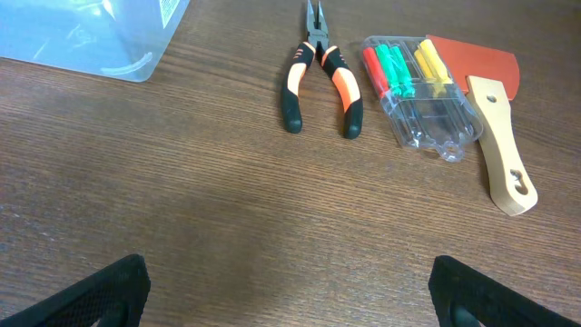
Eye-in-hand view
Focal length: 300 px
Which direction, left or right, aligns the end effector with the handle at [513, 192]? Right.
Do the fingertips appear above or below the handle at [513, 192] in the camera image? Below.
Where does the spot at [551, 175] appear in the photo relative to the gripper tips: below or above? Above.
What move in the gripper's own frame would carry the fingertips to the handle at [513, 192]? Right 16.3 centimeters, down 3.6 centimeters and forward 11.3 centimeters.
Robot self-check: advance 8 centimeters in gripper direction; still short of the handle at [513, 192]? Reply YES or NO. YES.
